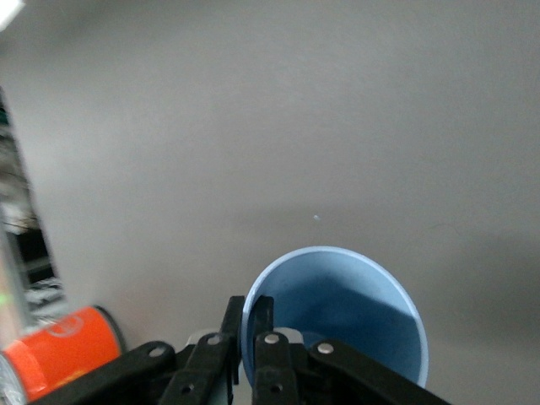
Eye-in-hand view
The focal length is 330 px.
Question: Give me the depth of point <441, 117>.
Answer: 29.5 centimeters, roughly.

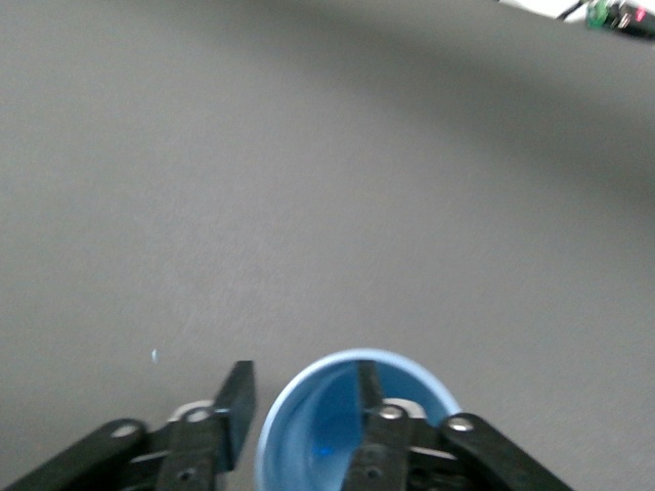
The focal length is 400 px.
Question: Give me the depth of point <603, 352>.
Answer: 26.5 centimeters, roughly.

